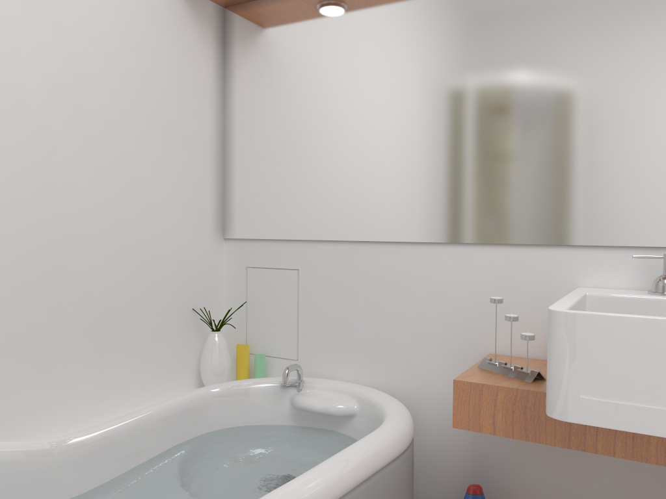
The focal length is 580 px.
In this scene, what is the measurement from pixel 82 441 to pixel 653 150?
1633mm

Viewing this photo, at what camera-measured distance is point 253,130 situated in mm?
2156

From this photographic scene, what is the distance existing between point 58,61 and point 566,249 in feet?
4.99

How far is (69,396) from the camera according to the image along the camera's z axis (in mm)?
1667

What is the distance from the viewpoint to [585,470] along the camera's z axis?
5.33 ft

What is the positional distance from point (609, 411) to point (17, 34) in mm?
1658

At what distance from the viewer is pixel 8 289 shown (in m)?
1.50

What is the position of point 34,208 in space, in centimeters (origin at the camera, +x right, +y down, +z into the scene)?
(-81, -11, 156)

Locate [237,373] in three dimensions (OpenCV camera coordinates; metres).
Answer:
(-0.36, 0.47, 2.17)

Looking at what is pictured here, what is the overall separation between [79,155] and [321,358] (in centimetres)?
103

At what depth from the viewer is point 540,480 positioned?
1687 millimetres

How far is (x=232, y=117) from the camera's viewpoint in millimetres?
2204

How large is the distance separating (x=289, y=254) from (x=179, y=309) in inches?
17.1

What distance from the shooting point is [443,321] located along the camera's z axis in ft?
5.98

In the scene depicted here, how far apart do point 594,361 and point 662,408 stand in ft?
0.44

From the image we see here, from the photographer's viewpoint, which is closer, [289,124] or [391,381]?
[391,381]

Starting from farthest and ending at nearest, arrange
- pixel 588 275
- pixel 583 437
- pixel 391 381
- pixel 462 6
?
pixel 391 381 → pixel 462 6 → pixel 588 275 → pixel 583 437

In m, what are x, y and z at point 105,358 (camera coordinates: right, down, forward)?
(-0.70, 0.33, 1.77)

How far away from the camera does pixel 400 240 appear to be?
73.9 inches

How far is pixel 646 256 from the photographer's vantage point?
4.79ft

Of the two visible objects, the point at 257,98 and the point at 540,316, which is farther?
the point at 257,98

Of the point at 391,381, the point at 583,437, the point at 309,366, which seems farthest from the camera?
the point at 309,366
